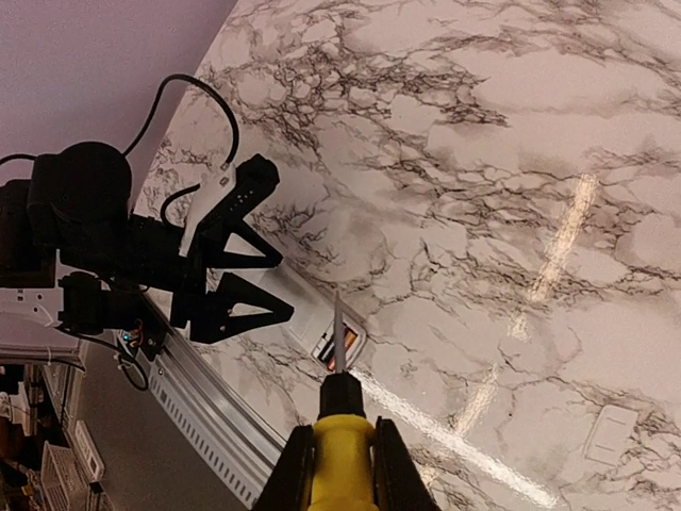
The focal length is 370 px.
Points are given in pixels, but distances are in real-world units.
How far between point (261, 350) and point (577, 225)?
34.1 centimetres

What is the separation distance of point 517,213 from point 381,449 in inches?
10.23

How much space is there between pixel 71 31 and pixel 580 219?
2.503 feet

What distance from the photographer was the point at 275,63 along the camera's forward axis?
18.53 inches

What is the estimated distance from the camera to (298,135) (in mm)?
420

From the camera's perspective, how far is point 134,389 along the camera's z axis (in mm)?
533

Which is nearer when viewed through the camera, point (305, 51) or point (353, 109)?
point (353, 109)

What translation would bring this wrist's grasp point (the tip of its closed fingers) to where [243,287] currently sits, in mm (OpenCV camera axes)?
(-70, -25, 181)

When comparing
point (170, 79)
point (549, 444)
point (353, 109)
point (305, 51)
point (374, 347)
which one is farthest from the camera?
point (170, 79)

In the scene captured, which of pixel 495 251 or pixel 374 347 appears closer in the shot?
pixel 495 251

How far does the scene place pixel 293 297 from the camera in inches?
14.74

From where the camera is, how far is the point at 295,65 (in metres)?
0.447

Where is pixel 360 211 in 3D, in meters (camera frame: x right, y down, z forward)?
(0.028, -0.041, 0.360)

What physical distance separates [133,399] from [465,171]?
606mm

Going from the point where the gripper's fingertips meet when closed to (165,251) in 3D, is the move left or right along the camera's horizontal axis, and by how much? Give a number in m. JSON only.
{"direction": "left", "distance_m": 0.134}

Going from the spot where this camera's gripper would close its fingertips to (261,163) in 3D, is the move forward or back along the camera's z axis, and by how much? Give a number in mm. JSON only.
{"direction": "forward", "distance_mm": 163}

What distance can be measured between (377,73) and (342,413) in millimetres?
375

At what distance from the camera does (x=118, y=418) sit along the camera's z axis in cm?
55.6

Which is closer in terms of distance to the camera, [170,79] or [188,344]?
[188,344]

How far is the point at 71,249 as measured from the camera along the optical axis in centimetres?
22.7

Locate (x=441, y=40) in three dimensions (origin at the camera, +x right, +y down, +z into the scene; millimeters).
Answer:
(117, -228, 339)

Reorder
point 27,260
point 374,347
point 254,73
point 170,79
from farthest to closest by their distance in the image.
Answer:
point 170,79
point 254,73
point 374,347
point 27,260

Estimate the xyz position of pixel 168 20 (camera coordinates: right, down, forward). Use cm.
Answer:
(-31.7, -45.0, 56.6)

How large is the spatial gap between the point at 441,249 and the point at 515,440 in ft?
0.580

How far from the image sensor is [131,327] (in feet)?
1.700

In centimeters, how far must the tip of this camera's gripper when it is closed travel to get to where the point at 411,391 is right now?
23.1

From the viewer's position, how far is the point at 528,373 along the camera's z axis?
10.02 inches
